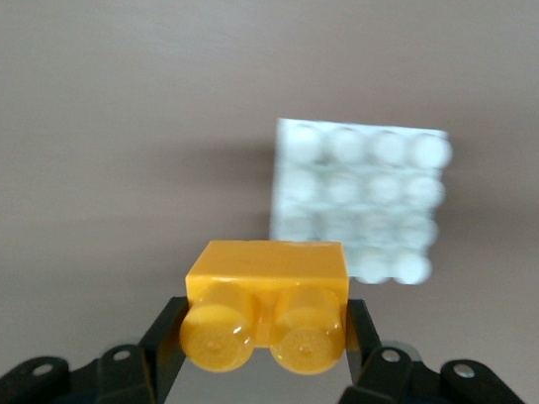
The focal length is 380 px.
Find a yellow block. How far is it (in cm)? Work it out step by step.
Location: (274, 295)
Edges: (190, 304), (345, 309)
Size in pixels = √((345 - 190)² + (309 - 304)²) = 155 px
True size ≈ 5.8 cm
Depth = focal length × true size / size in pixels = 380 × 5.8 / 155 = 14.2 cm
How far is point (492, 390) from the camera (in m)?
0.095
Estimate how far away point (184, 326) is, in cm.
13.4
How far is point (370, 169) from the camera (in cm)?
29.7
